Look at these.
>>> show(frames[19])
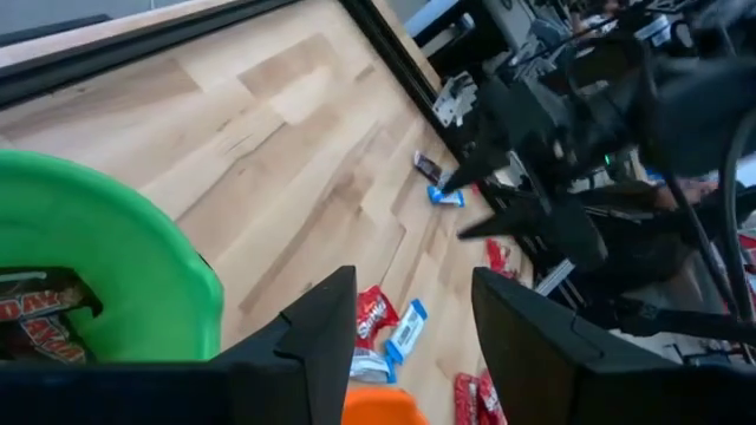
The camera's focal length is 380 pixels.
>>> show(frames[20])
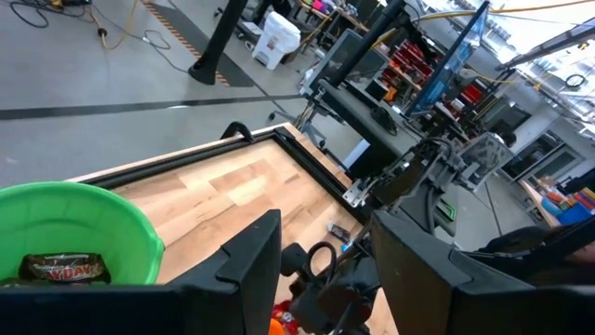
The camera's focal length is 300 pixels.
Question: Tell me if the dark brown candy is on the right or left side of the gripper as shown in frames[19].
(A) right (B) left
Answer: (B)

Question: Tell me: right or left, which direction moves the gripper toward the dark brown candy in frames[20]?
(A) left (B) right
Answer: (A)

